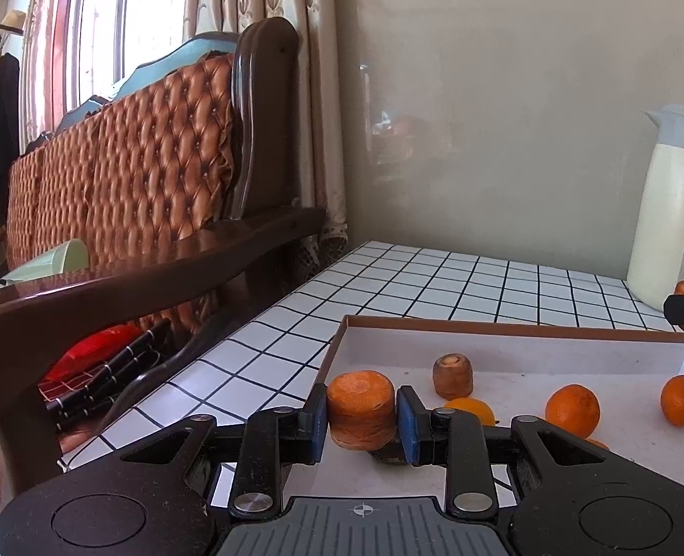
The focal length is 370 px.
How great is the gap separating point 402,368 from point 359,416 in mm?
169

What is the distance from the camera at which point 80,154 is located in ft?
2.510

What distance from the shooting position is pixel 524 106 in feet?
1.585

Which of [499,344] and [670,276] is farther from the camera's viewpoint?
[670,276]

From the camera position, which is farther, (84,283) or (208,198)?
(208,198)

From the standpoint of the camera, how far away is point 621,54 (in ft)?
1.214

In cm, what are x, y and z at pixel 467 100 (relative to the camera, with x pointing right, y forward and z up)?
(19.2, 52.3, 28.4)

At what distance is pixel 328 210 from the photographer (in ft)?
2.137

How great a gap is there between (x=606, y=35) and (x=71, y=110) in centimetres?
137.9

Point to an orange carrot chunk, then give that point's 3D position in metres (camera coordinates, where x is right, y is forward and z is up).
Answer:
(361, 414), at (0.007, 0.132, -0.050)

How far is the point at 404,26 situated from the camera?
52.0 cm

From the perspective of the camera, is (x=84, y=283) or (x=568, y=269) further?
(x=568, y=269)

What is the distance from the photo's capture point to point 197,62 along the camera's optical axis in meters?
0.561

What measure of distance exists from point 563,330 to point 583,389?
7.0cm

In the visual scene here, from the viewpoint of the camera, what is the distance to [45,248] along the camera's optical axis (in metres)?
0.885

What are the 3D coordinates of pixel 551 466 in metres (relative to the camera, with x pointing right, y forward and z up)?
(0.044, 0.063, -0.039)

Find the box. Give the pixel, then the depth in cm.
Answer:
(514, 331), 26.7 cm

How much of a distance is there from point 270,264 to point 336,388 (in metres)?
0.435

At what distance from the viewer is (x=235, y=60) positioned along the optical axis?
0.491 metres

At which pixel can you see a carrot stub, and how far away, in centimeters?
(453, 374), 24.9 centimeters
